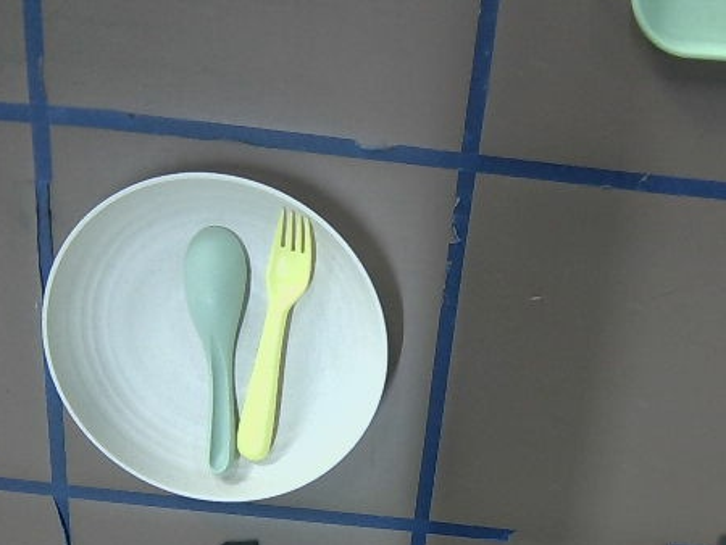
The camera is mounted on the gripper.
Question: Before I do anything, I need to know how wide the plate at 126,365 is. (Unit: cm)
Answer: 19.7

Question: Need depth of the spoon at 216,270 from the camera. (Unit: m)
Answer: 0.434

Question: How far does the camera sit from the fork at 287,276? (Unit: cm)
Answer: 43.6

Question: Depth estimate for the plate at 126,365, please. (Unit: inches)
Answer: 18.2

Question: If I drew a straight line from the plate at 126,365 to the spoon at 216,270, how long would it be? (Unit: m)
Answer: 0.088

